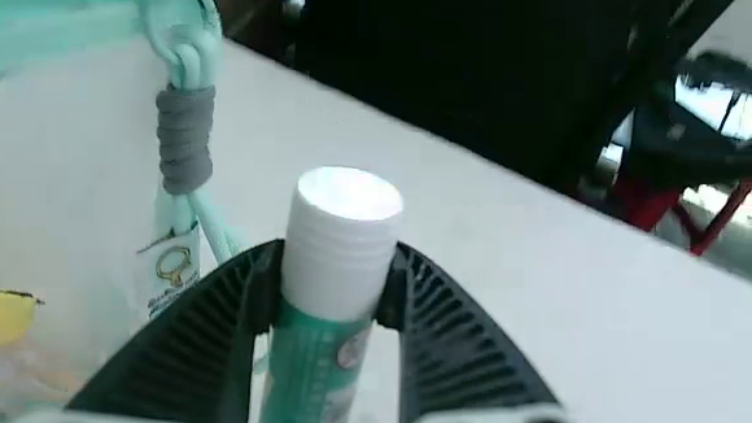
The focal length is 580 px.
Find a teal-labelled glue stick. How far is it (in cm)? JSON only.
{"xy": [344, 221], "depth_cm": 11.4}
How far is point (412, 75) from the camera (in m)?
0.710
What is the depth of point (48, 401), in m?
0.280
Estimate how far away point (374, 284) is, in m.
0.123
